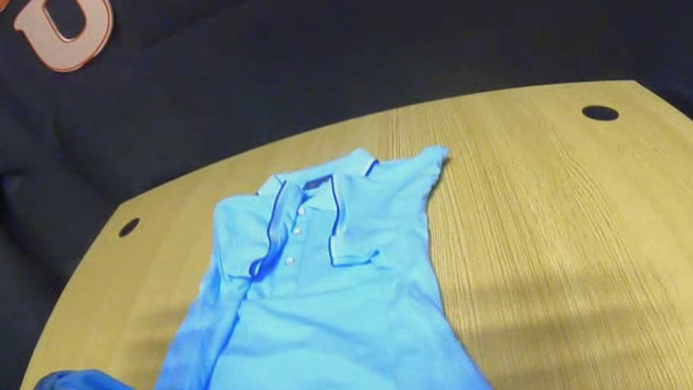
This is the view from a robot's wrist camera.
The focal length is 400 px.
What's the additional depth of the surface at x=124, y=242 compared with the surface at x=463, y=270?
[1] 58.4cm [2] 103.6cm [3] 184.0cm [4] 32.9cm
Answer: [4]
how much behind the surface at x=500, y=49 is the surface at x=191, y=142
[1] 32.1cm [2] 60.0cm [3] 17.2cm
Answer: [3]
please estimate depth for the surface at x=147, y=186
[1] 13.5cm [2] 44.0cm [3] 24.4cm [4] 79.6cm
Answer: [4]
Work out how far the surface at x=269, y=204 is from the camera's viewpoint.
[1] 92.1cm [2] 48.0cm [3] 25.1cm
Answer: [2]
